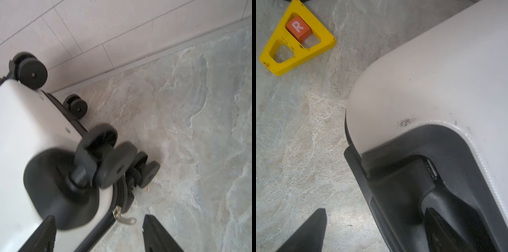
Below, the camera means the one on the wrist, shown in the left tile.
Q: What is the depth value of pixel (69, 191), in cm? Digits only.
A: 14.1
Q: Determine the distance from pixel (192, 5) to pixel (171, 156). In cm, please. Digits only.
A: 30.4
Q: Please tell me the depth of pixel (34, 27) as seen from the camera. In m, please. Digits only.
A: 0.345
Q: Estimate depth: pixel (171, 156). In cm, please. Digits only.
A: 32.9
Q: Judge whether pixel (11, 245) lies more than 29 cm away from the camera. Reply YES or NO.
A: NO
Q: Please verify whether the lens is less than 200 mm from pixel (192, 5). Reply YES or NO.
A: NO
